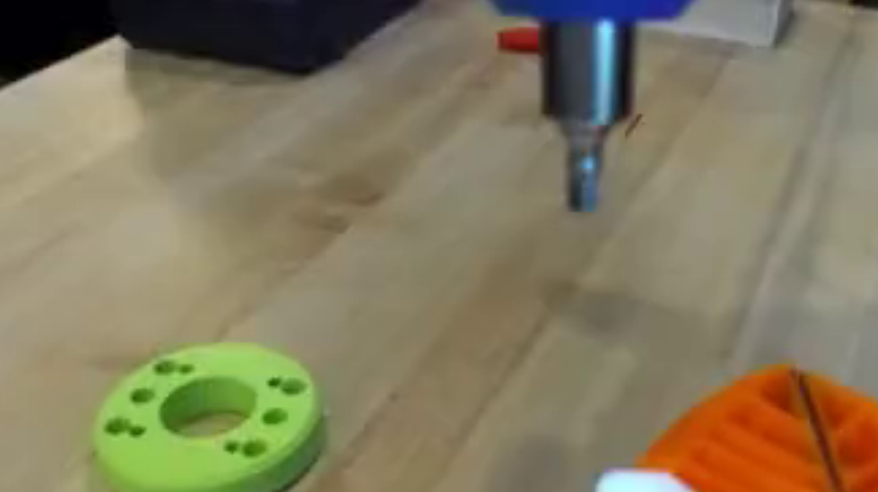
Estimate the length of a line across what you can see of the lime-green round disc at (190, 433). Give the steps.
Actual span ≈ 8.5 cm
Edges: (95, 452), (319, 408)
Span in the image = √((319 - 95)² + (452 - 408)²) = 228 px
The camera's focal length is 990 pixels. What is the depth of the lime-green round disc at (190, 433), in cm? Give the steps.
Distance = focal length · actual span / span in the image = 990 · 8.5 / 228 = 36.9 cm
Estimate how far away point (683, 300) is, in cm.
51.4
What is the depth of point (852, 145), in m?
0.669
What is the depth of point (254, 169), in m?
0.608
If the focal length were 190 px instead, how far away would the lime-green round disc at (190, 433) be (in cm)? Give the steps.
Distance = focal length · actual span / span in the image = 190 · 8.5 / 228 = 7.1 cm
